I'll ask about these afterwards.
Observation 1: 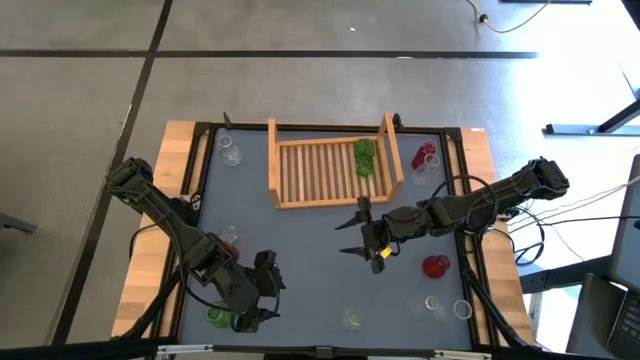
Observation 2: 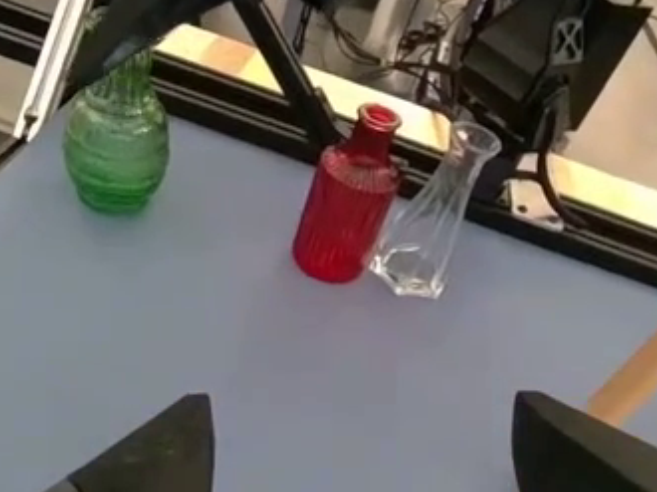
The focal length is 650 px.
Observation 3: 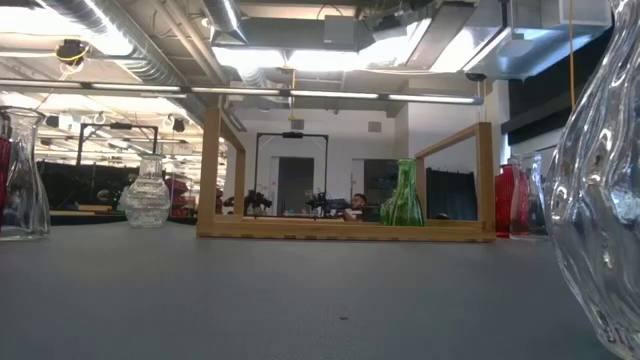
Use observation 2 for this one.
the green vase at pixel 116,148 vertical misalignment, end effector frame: 0.01 meters up
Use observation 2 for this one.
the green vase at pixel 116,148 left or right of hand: left
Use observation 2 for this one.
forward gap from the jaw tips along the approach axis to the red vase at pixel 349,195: 0.34 meters
